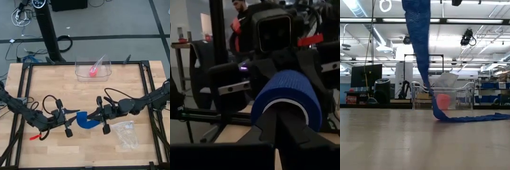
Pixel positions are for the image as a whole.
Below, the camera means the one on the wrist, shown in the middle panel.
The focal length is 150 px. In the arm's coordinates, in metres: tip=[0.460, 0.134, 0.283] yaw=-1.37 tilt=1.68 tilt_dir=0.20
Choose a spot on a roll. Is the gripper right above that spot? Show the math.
Roll: pixel (290, 92)
Where the gripper would land: (275, 111)
Gap right in the image ≈ 0.009 m
Gap up in the image ≈ -0.006 m (as if seen from straight overhead; perspective puts the point's pixel above the landing spot)
Image right, in the arm's axes = (cos(yaw), sin(yaw)) = (cos(-1.37), sin(-1.37)) = (0.199, -0.980)
Image up, in the arm's axes = (-sin(yaw), cos(yaw)) = (0.980, 0.199)
Move = gap right * image right + gap up * image up = 0.009 * (0.199, -0.980) + (-0.006) * (0.980, 0.199) = (-0.004, -0.010) m
Goal = tip + move = (0.460, 0.134) + (-0.004, -0.010) = (0.456, 0.124) m
Distance to move = sqrt((-0.004)^2 + (-0.010)^2) = 0.011 m
Lined up (within 0.02 m)? 0.011 < 0.02, so yes
